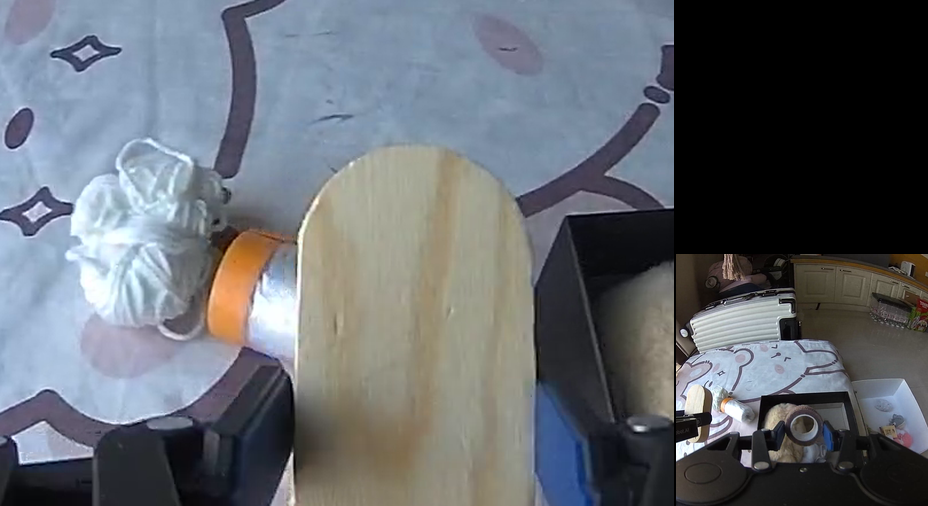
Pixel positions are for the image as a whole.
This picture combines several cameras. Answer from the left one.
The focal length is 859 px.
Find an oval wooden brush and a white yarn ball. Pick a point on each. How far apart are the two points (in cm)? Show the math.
Oval wooden brush: at (413, 360), depth ≈ 14.2 cm
White yarn ball: at (142, 251), depth ≈ 31.1 cm
Gap across the image ≈ 10.1 cm
Depth gap = 31.1 − 14.2 = 16.9 cm
Straight-line distance = √(gap across the image² + depth gap²) = √(10.1² + 16.9²) = 19.7 cm
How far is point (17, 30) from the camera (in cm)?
42.3
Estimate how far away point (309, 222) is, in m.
0.145
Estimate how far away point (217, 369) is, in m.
0.324
